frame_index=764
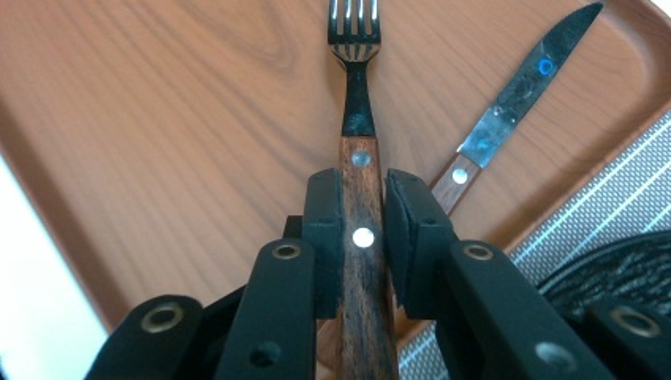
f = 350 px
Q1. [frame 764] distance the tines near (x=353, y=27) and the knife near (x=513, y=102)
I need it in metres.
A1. I get 0.078 metres.

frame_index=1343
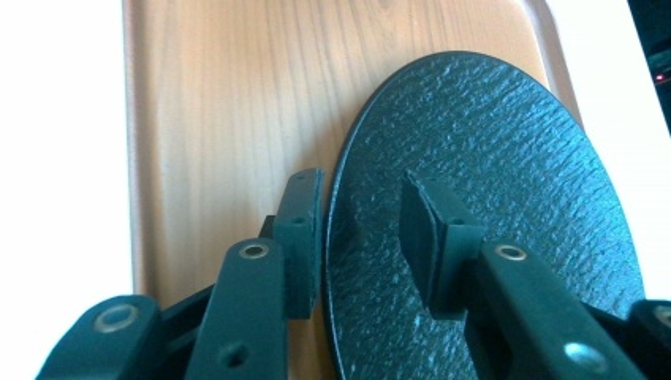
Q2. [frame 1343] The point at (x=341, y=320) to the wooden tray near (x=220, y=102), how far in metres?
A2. Looks like 0.084 metres.

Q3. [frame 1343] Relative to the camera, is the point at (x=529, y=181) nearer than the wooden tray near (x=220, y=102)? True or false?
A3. False

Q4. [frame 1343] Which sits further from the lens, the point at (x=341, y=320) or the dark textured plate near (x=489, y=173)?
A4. The dark textured plate near (x=489, y=173) is further away.

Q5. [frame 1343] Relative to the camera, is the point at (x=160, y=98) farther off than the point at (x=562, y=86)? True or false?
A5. False

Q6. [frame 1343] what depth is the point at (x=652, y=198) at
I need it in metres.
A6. 0.294 metres, roughly.

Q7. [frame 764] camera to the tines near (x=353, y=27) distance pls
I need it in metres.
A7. About 0.152 metres from the camera.

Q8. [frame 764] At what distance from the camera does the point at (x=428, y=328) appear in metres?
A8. Roughly 0.128 metres.

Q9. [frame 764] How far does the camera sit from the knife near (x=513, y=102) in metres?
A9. It's about 0.151 metres away.

